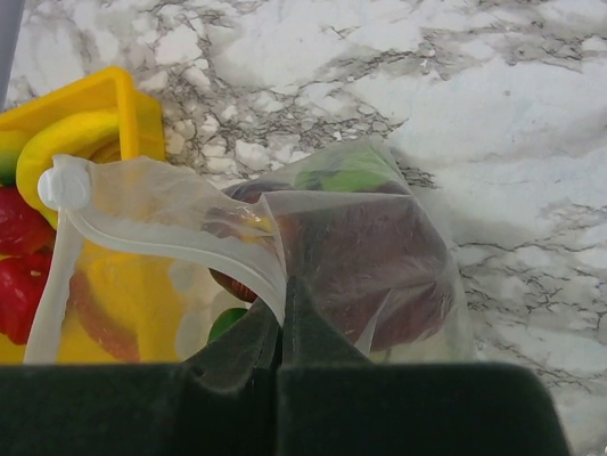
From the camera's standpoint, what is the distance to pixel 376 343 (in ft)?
0.661

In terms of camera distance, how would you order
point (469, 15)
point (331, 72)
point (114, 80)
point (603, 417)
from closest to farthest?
point (603, 417)
point (469, 15)
point (331, 72)
point (114, 80)

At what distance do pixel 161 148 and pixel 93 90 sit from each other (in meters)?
0.078

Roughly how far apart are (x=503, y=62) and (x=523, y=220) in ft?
0.375

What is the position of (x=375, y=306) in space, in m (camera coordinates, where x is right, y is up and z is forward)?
(0.033, -0.035, 0.203)

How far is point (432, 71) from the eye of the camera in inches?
13.31

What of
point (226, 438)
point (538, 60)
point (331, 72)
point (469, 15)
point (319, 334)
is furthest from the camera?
point (331, 72)

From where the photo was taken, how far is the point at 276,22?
0.399 meters

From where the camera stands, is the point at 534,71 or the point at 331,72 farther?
the point at 331,72

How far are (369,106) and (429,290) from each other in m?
0.195

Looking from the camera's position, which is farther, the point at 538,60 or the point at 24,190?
the point at 24,190

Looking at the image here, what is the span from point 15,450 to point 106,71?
431 millimetres

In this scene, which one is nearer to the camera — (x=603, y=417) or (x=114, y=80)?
(x=603, y=417)

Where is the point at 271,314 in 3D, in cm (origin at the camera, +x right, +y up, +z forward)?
(-0.8, -2.1, 10.7)

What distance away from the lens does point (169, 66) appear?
450 mm

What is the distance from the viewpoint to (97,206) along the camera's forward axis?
159 millimetres

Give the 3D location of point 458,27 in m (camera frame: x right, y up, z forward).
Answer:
(0.116, 0.150, 0.331)

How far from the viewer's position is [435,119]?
0.336 meters

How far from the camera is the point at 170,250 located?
0.471ft

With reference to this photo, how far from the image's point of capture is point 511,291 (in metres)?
0.310

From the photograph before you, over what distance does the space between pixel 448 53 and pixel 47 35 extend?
0.475 meters

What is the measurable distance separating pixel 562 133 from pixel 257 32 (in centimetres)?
26.8

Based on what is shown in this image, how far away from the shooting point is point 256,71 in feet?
1.329
